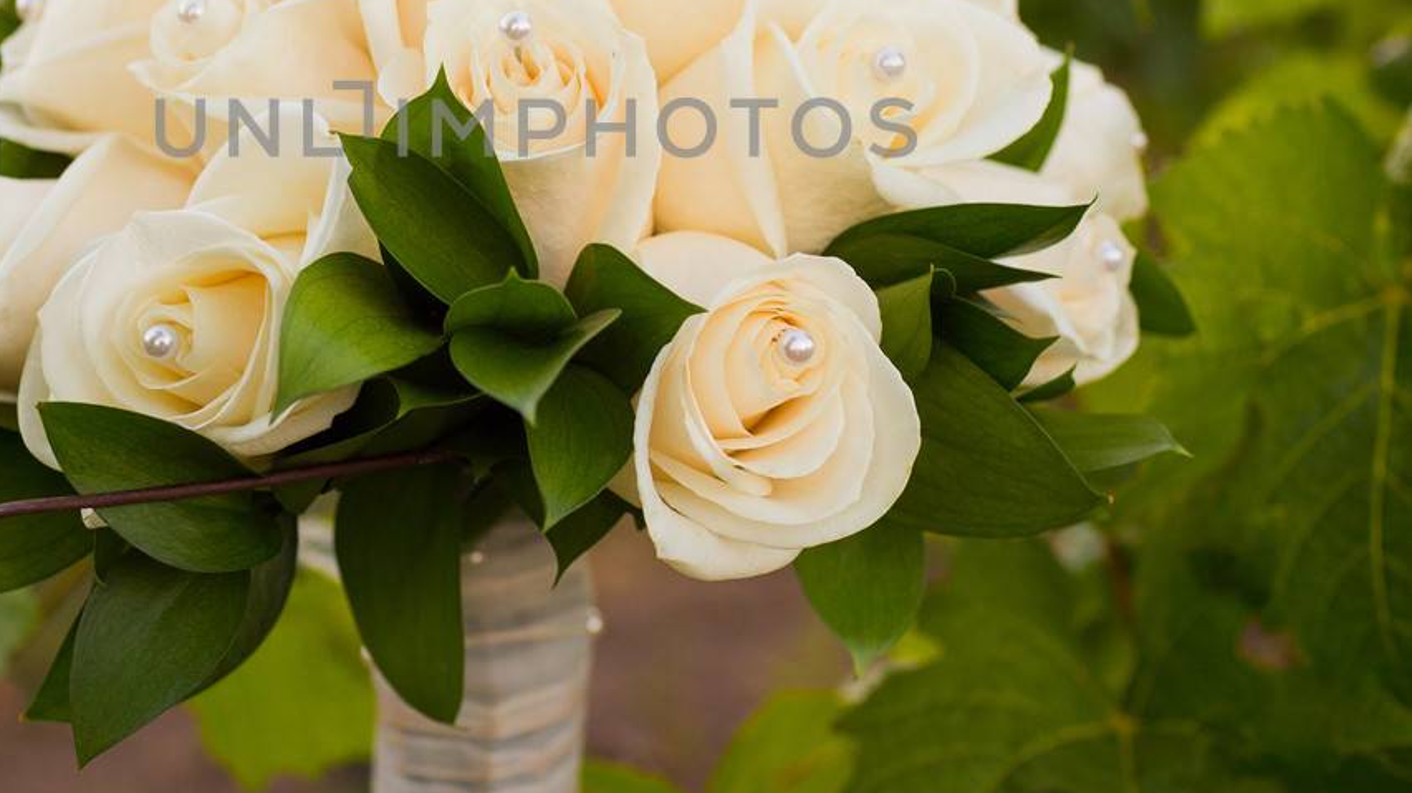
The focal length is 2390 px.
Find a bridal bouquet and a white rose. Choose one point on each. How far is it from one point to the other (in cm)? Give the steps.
Bridal bouquet: pixel (485, 290), depth ≈ 39.9 cm
White rose: pixel (838, 110), depth ≈ 42.5 cm
Gap in the image plane ≈ 6.9 cm
Depth gap = 42.5 - 39.9 = 2.6 cm
Distance = sqrt(gap in the image plane^2 + depth gap^2) = sqrt(6.9^2 + 2.6^2) = 7.4 cm
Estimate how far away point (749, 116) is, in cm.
42.5
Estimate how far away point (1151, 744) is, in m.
0.567
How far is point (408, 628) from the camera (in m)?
0.435
